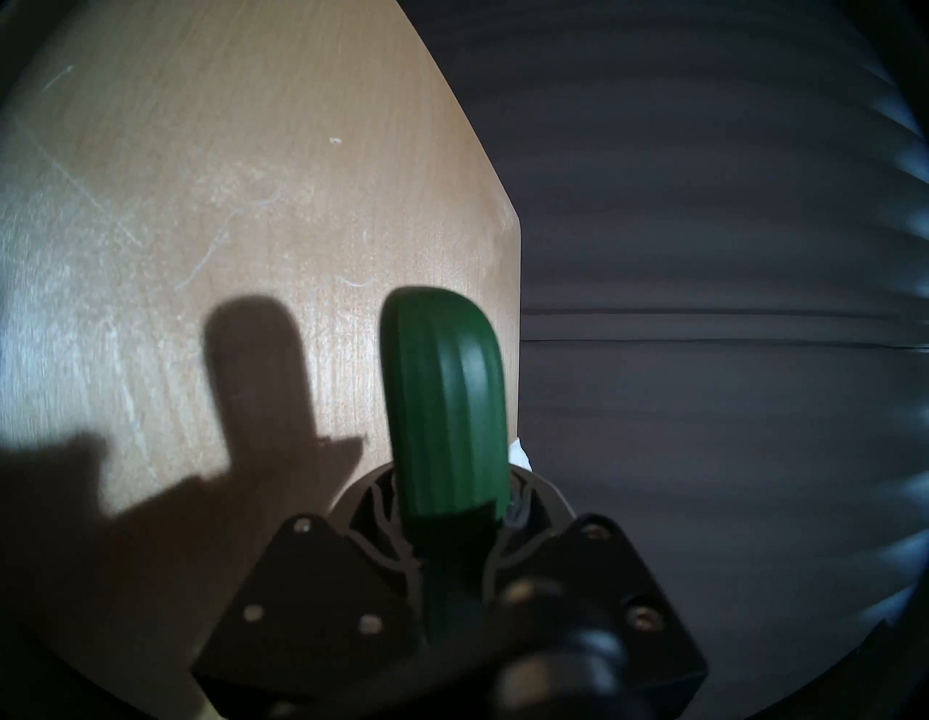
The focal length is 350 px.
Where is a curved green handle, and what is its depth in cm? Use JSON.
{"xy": [440, 351], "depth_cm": 7.6}
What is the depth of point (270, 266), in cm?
9.0
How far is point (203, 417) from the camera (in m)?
0.07
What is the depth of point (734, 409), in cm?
83.2
